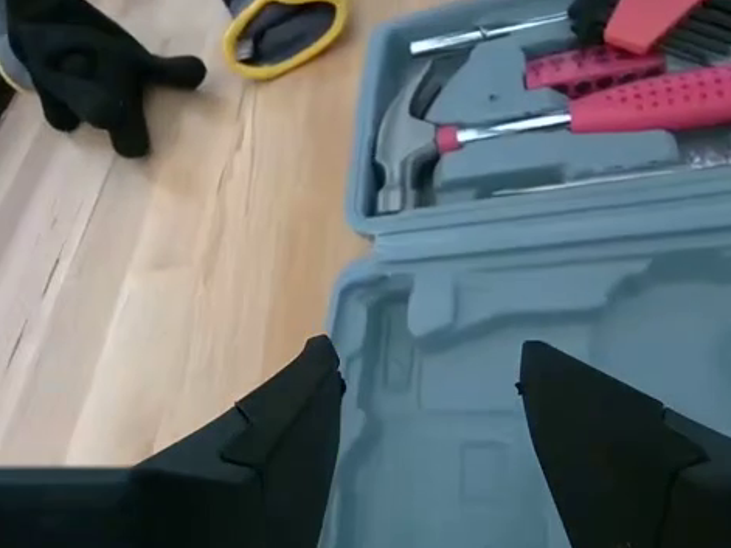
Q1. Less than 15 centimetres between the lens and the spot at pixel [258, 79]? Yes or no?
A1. No

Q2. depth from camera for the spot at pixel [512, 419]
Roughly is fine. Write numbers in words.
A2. Fifteen centimetres

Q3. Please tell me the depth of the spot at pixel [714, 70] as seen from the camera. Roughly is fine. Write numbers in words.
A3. Seventeen centimetres

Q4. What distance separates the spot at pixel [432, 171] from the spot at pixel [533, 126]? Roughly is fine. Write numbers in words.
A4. Four centimetres

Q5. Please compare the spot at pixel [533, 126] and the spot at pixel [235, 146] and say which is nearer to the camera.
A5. The spot at pixel [533, 126]

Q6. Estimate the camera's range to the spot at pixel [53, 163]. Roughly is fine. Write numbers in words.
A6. Thirty-four centimetres

